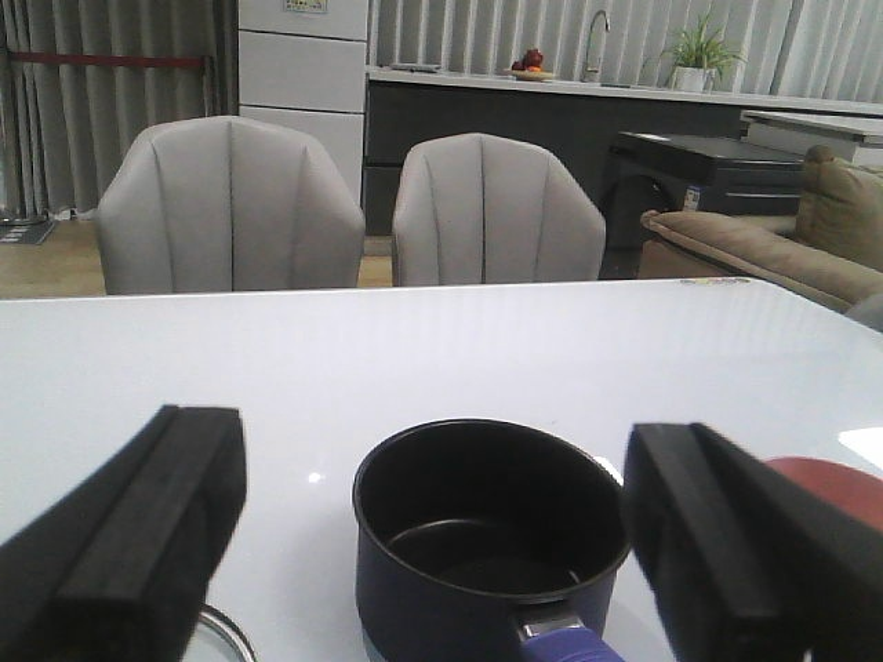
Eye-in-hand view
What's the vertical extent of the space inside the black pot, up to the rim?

8.3 cm

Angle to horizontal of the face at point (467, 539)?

2 deg

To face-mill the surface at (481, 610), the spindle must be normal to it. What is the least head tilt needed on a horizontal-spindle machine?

4 deg

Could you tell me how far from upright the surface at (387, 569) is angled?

5 deg

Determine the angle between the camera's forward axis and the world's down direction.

67 deg

